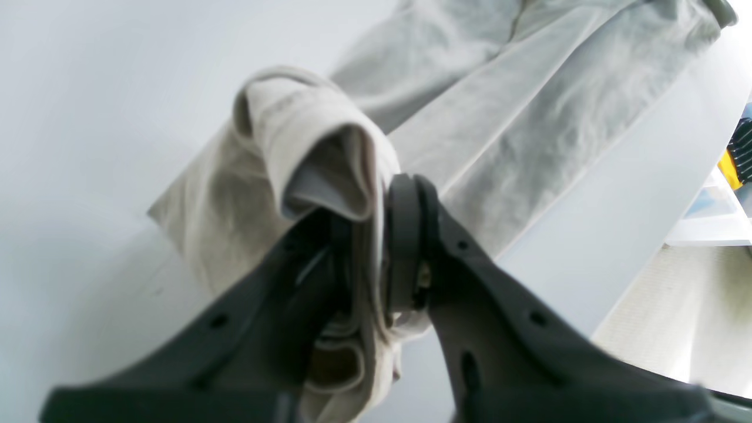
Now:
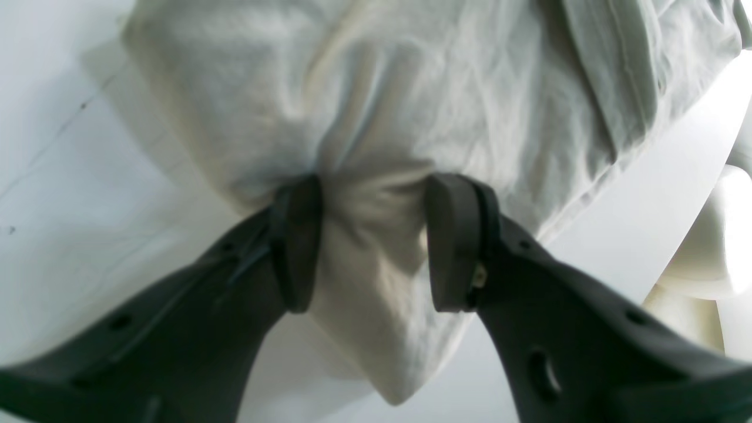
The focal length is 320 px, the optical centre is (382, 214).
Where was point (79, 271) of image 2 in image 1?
[201, 299]
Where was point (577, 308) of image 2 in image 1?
on the gripper
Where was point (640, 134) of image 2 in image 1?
[554, 166]
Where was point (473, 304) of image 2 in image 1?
on the gripper
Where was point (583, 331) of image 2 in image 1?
on the gripper
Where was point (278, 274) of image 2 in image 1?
on the gripper
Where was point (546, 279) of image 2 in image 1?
on the gripper
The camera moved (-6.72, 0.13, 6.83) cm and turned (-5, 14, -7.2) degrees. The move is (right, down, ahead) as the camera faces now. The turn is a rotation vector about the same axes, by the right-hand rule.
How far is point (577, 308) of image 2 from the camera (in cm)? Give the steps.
Same point in image 1: it moves with the camera, so can't triangulate
Depth by eye ≈ 6.2 cm
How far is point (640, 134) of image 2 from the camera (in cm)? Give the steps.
Same point in image 1: (554, 166)
Lens distortion: small
With the camera's turn undone = (554, 166) rotated by (5, -14, 7.2) degrees = (471, 159)
Disparity in x = 471 - 640 = -169 px
Pixels from centre = 471 - 382 = 89 px
Depth = (focal length * move right - pixels from centre * move ahead) / disparity = (320 * (-6.72) - 89 * 6.83) / (-169) = (-2150.4 - 607.87) / (-169) = -2758.27 / (-169) = 16.3 cm
